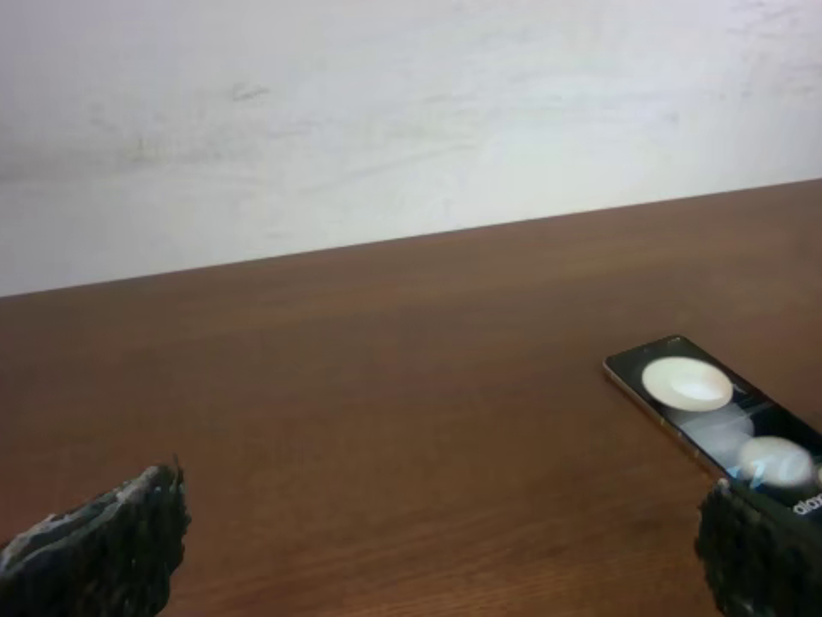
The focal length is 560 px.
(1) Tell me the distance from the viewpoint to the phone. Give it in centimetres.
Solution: 32.9 cm
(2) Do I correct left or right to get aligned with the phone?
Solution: Right
